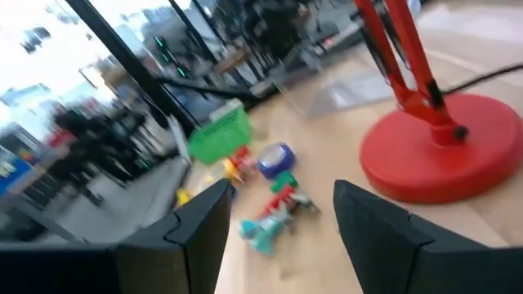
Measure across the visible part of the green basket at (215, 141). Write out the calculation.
Physical size ≈ 15.1 cm
Edges: (191, 154), (248, 122)
Size in pixels = √((248 - 191)² + (154 - 122)²) = 65 px
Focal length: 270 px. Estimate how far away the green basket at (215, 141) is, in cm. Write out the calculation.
Distance = focal length · physical size / size in pixels = 270 · 15.1 / 65 = 62.7 cm
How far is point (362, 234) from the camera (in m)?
0.083
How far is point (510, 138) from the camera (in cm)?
21.4
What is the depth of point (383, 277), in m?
0.072
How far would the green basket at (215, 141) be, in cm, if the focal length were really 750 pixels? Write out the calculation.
Distance = focal length · physical size / size in pixels = 750 · 15.1 / 65 = 174.2 cm
